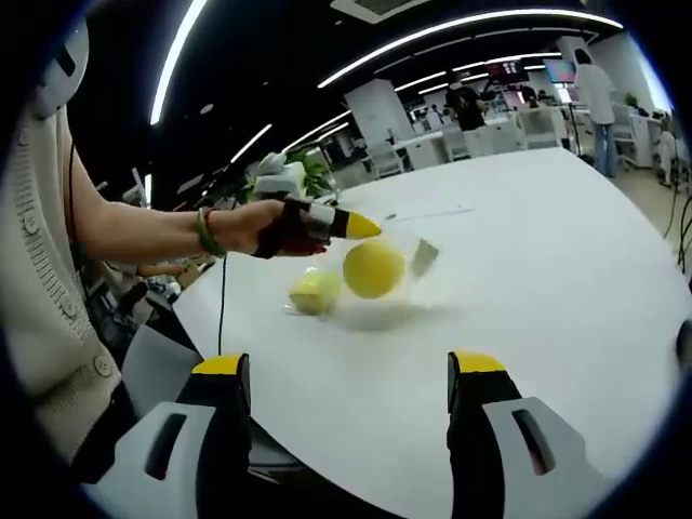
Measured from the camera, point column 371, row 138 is 515 centimetres away.
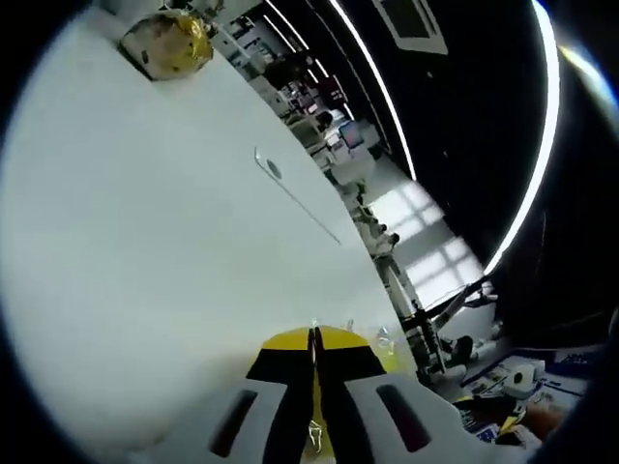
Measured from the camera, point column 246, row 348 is 11 centimetres away.
